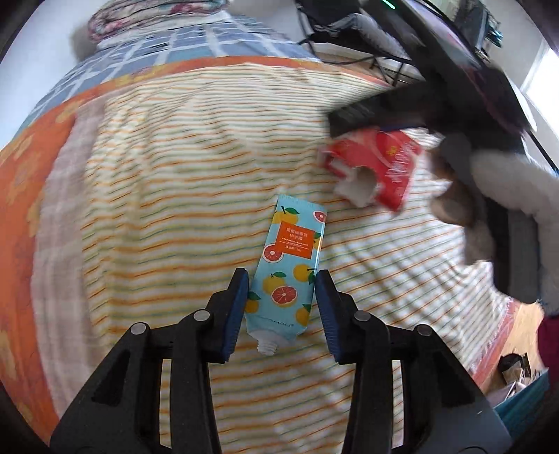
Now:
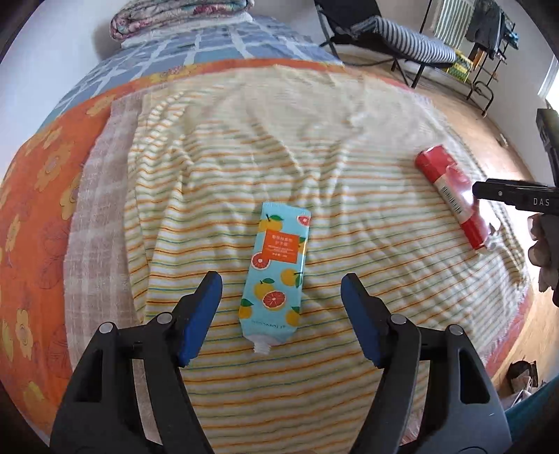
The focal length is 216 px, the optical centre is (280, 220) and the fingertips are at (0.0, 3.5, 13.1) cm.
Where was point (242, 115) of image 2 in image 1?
[206, 117]
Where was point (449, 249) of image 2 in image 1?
[435, 257]
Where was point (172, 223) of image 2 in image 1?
[127, 242]
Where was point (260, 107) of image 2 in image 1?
[226, 108]
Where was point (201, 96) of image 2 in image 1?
[164, 98]
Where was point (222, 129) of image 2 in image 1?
[183, 133]
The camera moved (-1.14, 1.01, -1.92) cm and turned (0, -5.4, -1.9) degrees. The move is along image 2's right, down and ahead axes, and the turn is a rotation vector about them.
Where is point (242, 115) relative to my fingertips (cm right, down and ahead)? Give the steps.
Match in image 1: (206, 117)
Lens distortion: too large to triangulate
Depth ≈ 21.7 cm
Right of the camera ≈ -4.2 cm
Down from the camera ≈ -11.7 cm
From the fingertips = (right, down, depth) - fingertips = (-4.2, -11.7, 21.7) - (0.0, 3.5, 13.1) = (-4.2, -15.2, 8.6) cm
Would the fingertips close on that exact spot? no
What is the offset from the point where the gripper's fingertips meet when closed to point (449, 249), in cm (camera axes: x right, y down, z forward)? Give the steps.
Match in image 1: (435, 257)
Lens distortion: too large to triangulate
Depth ≈ 16.7 cm
Right of the camera ≈ 17.0 cm
Down from the camera ≈ 2.9 cm
From the fingertips = (right, down, depth) - fingertips = (17.0, 2.9, 16.7) - (0.0, 3.5, 13.1) = (17.0, -0.6, 3.6) cm
Would the fingertips close on that exact spot? no
